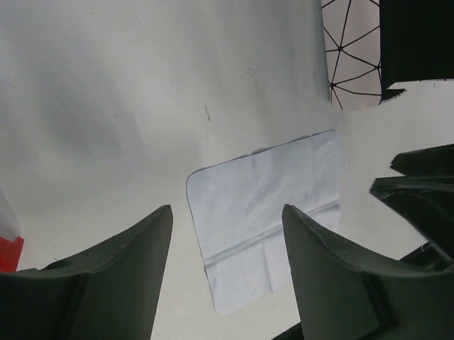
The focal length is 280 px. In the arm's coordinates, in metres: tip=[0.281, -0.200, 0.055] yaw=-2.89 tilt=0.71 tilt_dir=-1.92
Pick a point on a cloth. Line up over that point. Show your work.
Cloth: at (238, 196)
Spot straight below the gripper: (196, 179)
Gap right in the picture ≈ 0.033 m
Gap up in the picture ≈ -0.019 m
Picture right, in the arm's axes = (cos(yaw), sin(yaw)) = (cos(-2.89), sin(-2.89)) = (-0.969, -0.249)
Picture up, in the arm's axes = (-sin(yaw), cos(yaw)) = (0.249, -0.969)
Move = gap right · picture right + gap up · picture up = 0.033 · (-0.969, -0.249) + (-0.019) · (0.249, -0.969) = (-0.037, 0.010) m
Target = tip + move = (0.281, -0.200) + (-0.037, 0.010) = (0.244, -0.190) m
Distance to move = √((-0.037)² + 0.010²) = 0.038 m
Already lined up (within 0.02 m)? 0.038 ≥ 0.02, so no
